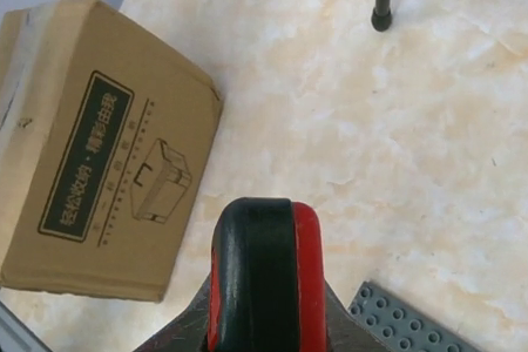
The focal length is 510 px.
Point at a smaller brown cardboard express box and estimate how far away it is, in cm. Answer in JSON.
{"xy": [61, 217], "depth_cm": 42.4}
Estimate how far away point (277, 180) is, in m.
0.498
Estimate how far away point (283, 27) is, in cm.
54.6
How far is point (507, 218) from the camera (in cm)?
37.4
